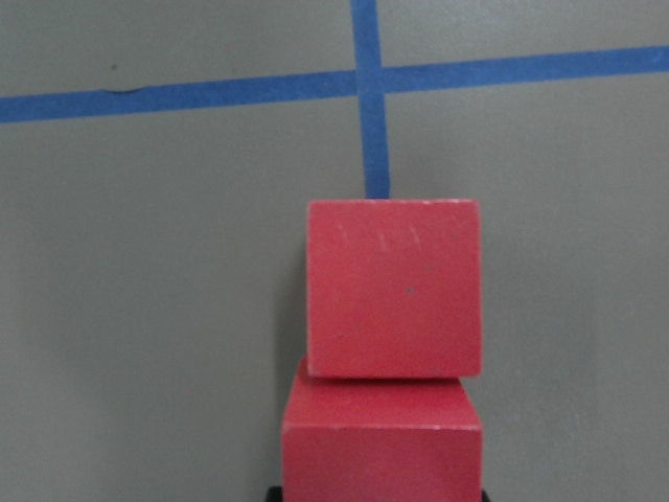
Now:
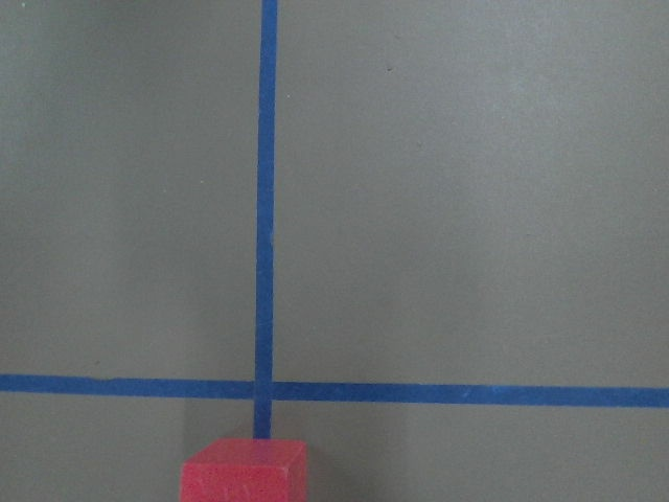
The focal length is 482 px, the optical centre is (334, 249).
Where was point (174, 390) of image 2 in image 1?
[236, 95]
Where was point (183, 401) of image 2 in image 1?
[252, 108]
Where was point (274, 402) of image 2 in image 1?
[387, 97]
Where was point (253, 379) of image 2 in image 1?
[354, 67]
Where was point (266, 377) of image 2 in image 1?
[372, 62]
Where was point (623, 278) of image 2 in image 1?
out of view
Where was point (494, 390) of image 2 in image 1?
out of view
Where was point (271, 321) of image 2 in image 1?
out of view
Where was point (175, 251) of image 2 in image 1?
out of view
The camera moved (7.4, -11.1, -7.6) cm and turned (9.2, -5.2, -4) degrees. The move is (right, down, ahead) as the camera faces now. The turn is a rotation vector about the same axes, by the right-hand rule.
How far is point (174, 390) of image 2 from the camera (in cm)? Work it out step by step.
In image 1: (236, 95)
Lens distortion: small
Corrected for the turn = (236, 95) rotated by (-9.2, 5.2, 4) degrees = (291, 174)
Disparity in y = 174 - 390 = -216 px
Pixels from centre = 174 - 249 = -75 px
Depth = (focal length * move down - pixels from centre * move ahead) / disparity = (482 * (-11.1) - (-75) * (-7.6)) / (-216) = (-5350.2 - 570) / (-216) = -5920.2 / (-216) = 27.4 cm
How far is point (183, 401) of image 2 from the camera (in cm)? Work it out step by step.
In image 1: (252, 108)
Lens distortion: small
Corrected for the turn = (252, 108) rotated by (-9.2, 5.2, 4) degrees = (305, 186)
Disparity in y = 186 - 401 = -215 px
Pixels from centre = 186 - 249 = -63 px
Depth = (focal length * move down - pixels from centre * move ahead) / disparity = (482 * (-11.1) - (-63) * (-7.6)) / (-215) = (-5350.2 - 478.8) / (-215) = -5829 / (-215) = 27.1 cm
